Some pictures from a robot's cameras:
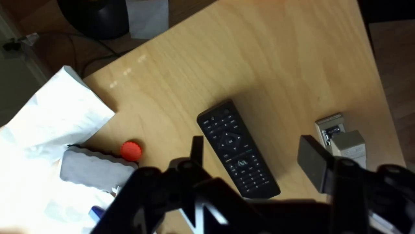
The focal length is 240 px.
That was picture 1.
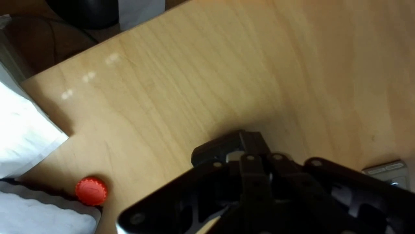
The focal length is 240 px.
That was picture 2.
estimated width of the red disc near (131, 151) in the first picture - 3.3 cm
